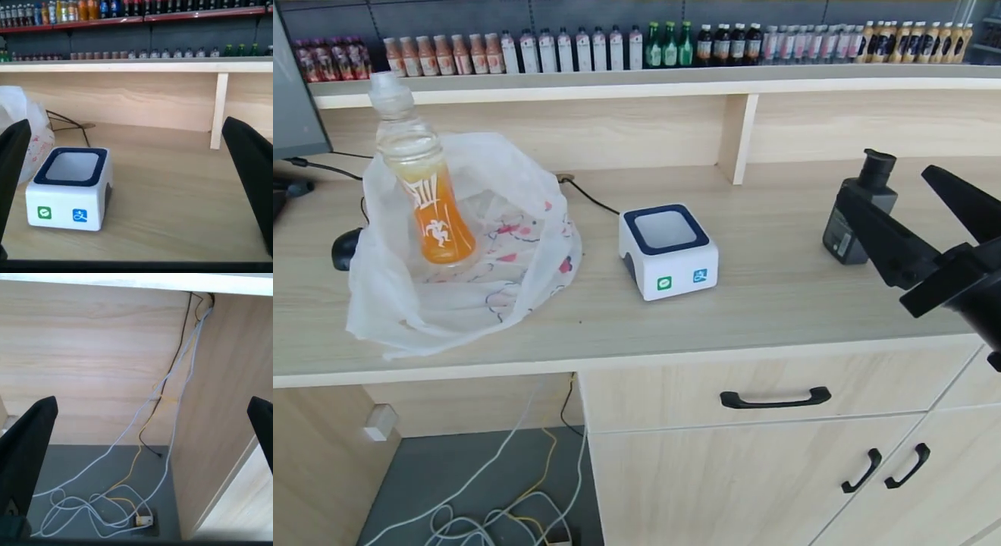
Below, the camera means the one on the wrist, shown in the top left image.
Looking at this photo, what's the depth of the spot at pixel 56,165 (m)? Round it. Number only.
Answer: 0.35
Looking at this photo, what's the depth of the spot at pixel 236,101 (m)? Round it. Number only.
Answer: 0.60
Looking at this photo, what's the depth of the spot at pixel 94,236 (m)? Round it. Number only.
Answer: 0.31
